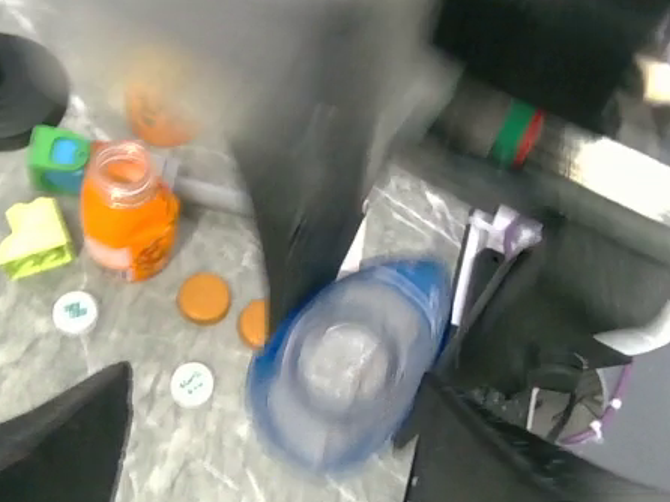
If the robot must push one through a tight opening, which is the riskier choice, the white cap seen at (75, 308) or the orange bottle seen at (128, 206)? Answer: The orange bottle
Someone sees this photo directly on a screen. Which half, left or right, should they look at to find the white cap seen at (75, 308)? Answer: Left
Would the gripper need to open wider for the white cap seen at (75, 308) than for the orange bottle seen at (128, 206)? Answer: No
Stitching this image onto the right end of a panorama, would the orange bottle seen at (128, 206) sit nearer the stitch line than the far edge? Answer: Yes
